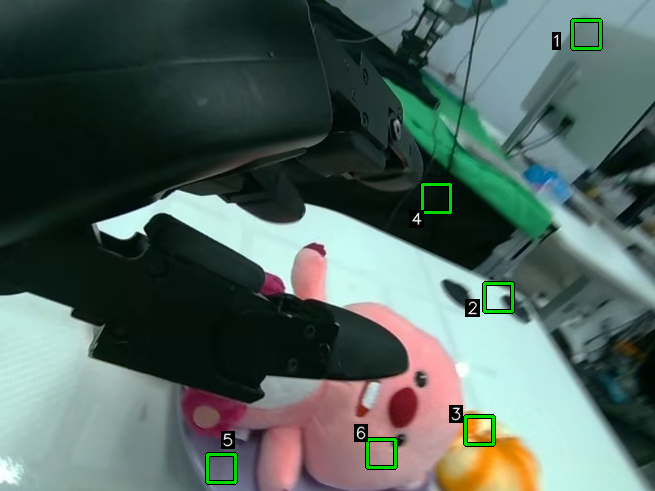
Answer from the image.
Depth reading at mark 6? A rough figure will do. 24 cm.
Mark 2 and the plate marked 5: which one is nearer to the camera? The plate marked 5.
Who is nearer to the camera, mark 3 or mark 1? Mark 3.
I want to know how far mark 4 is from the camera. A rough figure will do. 92 cm.
